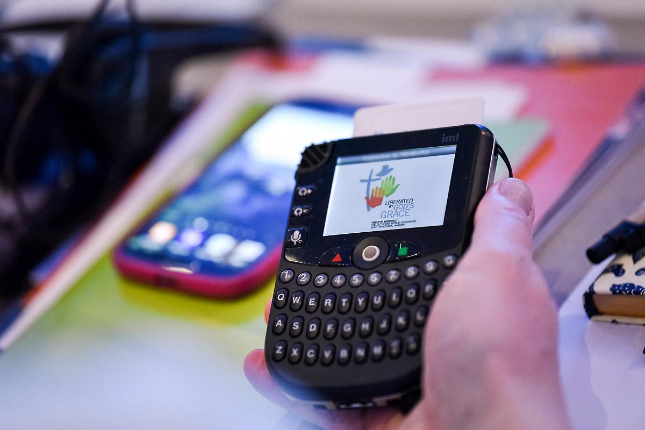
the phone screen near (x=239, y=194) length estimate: 12.7 cm
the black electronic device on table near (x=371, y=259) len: 11.2 cm
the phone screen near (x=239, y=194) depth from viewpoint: 50.6 cm
